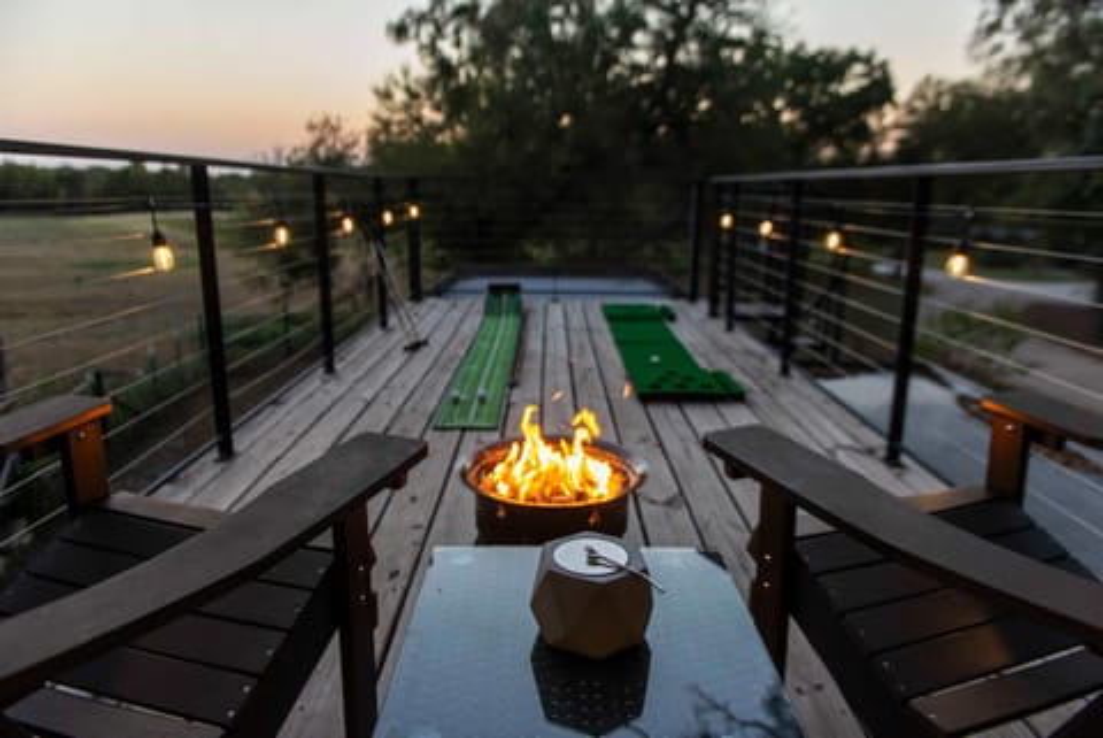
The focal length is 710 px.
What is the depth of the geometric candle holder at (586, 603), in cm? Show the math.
Endpoints: (531, 592), (656, 592)
True span: about 17.0 cm
Span in pixels = 656 - 531 = 125 px
Depth = focal length * true span / span in pixels = 710 * 17.0 / 125 = 96.6 cm
